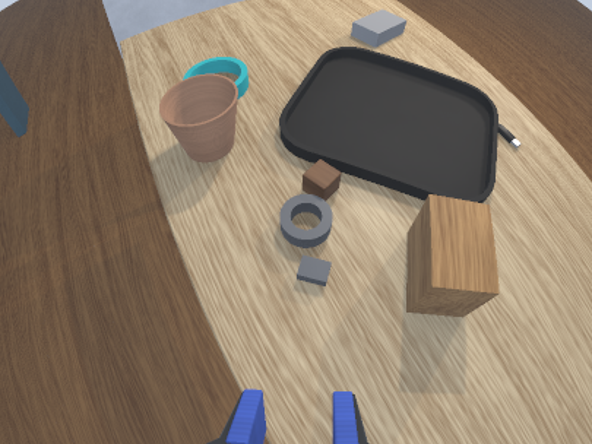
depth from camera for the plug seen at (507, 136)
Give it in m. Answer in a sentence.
In camera coordinates, the plug seen at (507, 136) has a depth of 0.438 m.

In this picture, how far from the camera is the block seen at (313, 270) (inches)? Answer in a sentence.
Along the camera's viewing axis, the block seen at (313, 270) is 13.1 in out.

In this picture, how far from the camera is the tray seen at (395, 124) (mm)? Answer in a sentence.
The camera sees the tray seen at (395, 124) at a depth of 446 mm.

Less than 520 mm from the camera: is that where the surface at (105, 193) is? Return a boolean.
false

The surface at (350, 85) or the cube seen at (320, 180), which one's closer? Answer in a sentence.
Checking the cube seen at (320, 180) against the surface at (350, 85), the one with less depth is the cube seen at (320, 180).

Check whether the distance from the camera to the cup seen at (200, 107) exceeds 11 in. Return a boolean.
true

